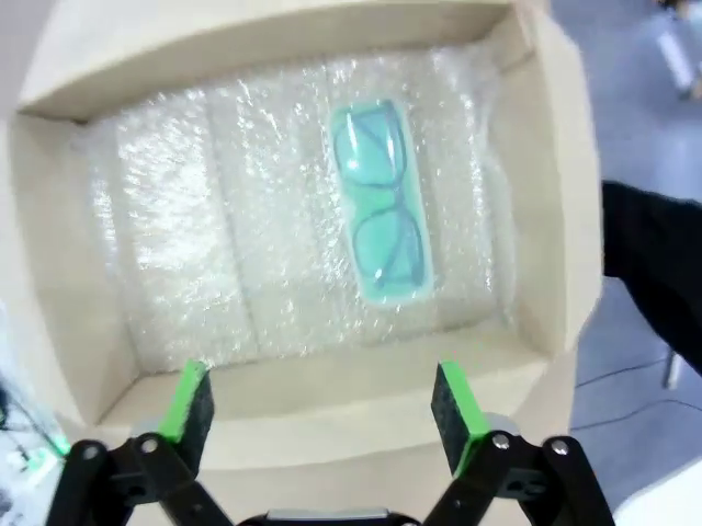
How far off is the spot at pixel column 433, row 271 from the spot at pixel column 302, row 209 in mm?
Answer: 116 millimeters
depth from camera for the spot at pixel column 582, row 231
Give it in mm.
Answer: 230 millimeters
Give me the range from the camera to the spot at pixel column 433, row 271. Give it in mm.
Answer: 316 millimeters
The spot at pixel column 453, row 345 is further than the spot at pixel column 263, row 52 by how much in mm?
Answer: 62 millimeters
